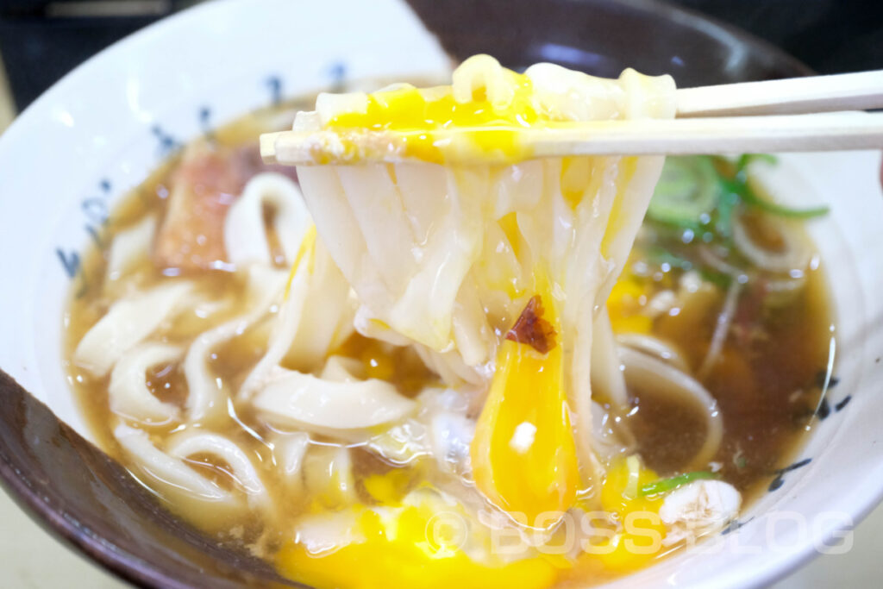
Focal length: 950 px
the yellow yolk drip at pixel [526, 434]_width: 2 centimeters
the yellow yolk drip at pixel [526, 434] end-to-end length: 5 centimeters
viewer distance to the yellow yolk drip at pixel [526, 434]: 19 centimeters
